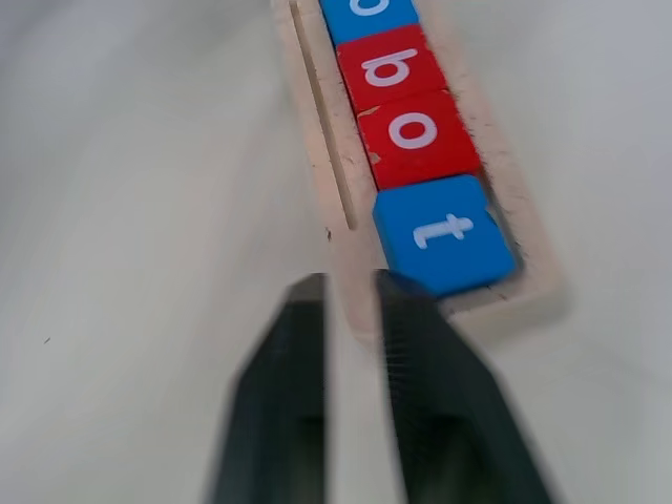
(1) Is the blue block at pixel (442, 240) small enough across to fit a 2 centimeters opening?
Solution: no
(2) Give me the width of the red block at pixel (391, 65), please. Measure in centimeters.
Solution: roughly 3.0 centimeters
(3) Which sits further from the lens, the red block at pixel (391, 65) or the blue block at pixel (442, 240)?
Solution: the red block
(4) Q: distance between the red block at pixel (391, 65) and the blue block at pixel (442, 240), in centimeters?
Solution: roughly 6.5 centimeters
